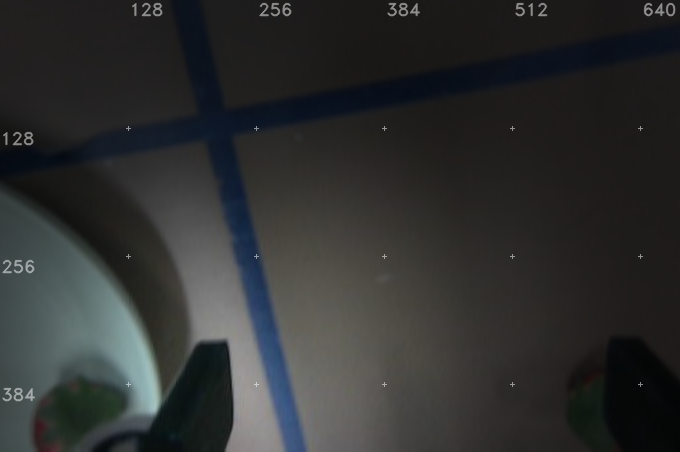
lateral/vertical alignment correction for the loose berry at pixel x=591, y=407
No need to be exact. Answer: Right: 3 inches; down: 2 inches.
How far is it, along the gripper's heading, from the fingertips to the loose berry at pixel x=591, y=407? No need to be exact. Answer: 3 inches.
